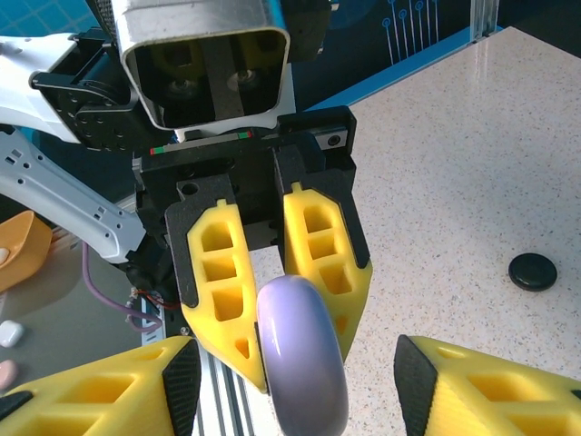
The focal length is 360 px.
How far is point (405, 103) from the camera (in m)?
0.695
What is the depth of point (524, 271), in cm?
42.3
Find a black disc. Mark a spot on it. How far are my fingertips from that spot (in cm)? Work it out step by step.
Where the fingertips would meet: at (297, 353), depth ~ 9.3 cm
Black disc: at (531, 272), depth ~ 41.9 cm
Forward = object depth - fingertip depth = 41.9 - 9.3 = 32.6 cm
Right of the fingertips ~ 28.4 cm
Down from the fingertips ~ 2.5 cm
Distance = sqrt(forward**2 + right**2 + down**2) = sqrt(32.6**2 + 28.4**2 + 2.5**2) = 43.3 cm
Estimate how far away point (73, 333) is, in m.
0.633
